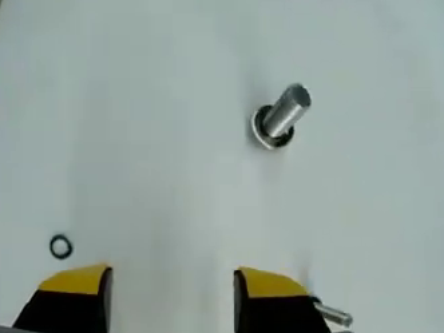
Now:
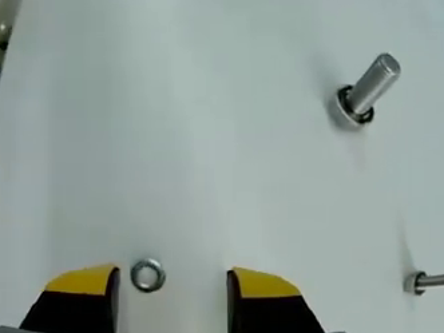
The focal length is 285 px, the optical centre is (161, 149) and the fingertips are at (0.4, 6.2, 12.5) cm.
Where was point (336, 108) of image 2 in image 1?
[251, 129]
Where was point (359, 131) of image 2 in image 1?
[275, 153]
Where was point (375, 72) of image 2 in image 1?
[283, 102]
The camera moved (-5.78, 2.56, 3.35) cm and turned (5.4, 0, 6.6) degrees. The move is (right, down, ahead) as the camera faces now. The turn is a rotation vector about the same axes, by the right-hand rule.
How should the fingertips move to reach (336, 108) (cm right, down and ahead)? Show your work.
Match in image 1: (251, 129)
Lens distortion: too large to triangulate
Estimated depth ≈ 17.8 cm
Right of the camera ≈ 12.7 cm
Down from the camera ≈ -2.9 cm
From the fingertips = (right, down, depth) - fingertips = (12.7, -2.9, 17.8) - (0.4, 6.2, 12.5) = (12.3, -9.1, 5.3) cm
If I closed now, would that point be between the fingertips? no
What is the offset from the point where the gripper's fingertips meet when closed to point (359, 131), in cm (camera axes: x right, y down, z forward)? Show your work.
Match in image 1: (275, 153)
Lens distortion: too large to triangulate
Estimated depth ≈ 18.0 cm
Right of the camera ≈ 15.1 cm
Down from the camera ≈ -1.3 cm
From the fingertips = (right, down, depth) - fingertips = (15.1, -1.3, 18.0) - (0.4, 6.2, 12.5) = (14.7, -7.5, 5.5) cm
If I closed now, would that point be between the fingertips? no
